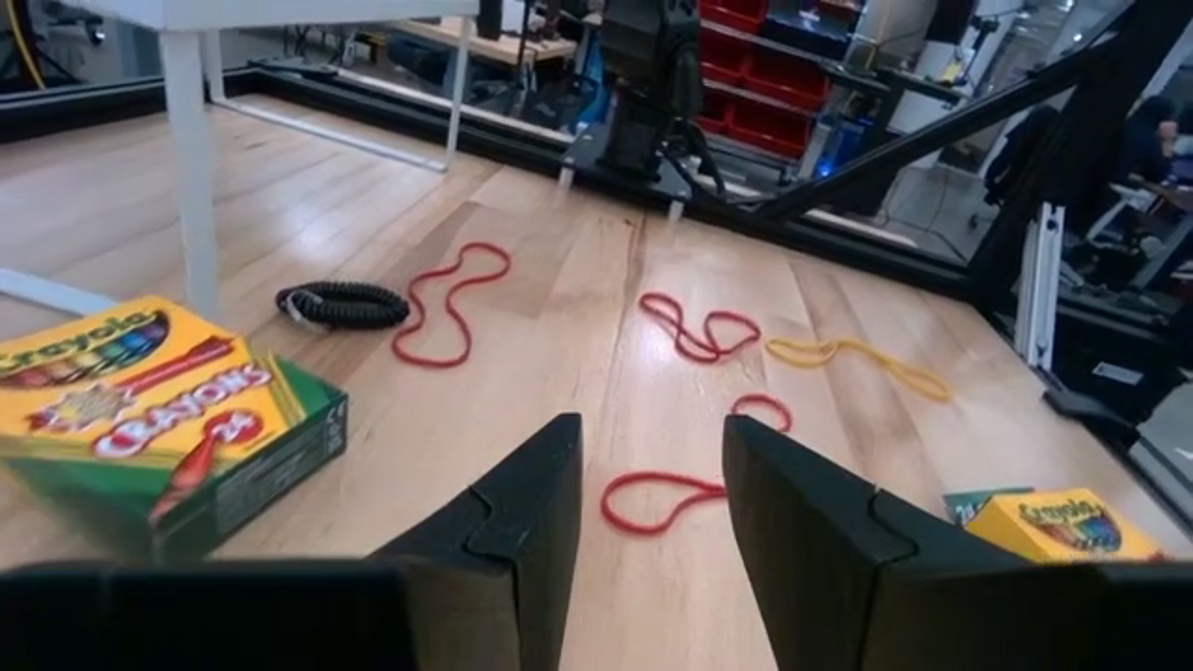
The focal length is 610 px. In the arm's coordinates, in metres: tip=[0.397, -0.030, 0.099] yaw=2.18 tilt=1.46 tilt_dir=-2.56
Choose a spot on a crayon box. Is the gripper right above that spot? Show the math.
Crayon box: pixel (155, 409)
Spot straight below the gripper: below the image
Gap right in the image ≈ -0.137 m
Gap up in the image ≈ 0.066 m
Image right, in the arm's axes = (cos(yaw), sin(yaw)) = (cos(2.18), sin(2.18)) = (-0.572, 0.820)
Image up, in the arm's axes = (-sin(yaw), cos(yaw)) = (-0.820, -0.572)
Move = gap right * image right + gap up * image up = -0.137 * (-0.572, 0.820) + 0.066 * (-0.820, -0.572) = (0.024, -0.150) m
New position = tip + move = (0.397, -0.030) + (0.024, -0.150) = (0.421, -0.180) m
Distance to move = sqrt(0.024^2 + (-0.150)^2) = 0.152 m
Lined up (within 0.02 m)? 0.152 >= 0.02, so no
